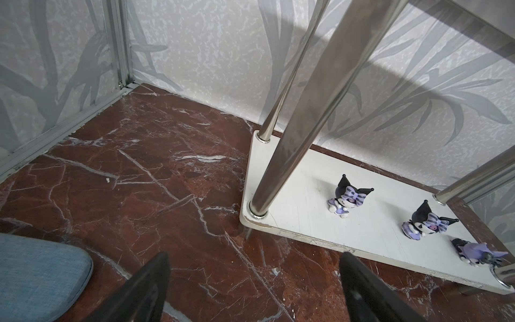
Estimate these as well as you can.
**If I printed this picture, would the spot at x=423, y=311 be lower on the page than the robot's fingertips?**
Yes

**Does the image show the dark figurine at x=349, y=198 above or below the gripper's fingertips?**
Above

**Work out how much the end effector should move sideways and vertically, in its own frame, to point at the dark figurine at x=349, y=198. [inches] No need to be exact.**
5in to the right, 3in down

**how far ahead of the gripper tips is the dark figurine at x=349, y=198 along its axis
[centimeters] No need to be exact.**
Around 15cm

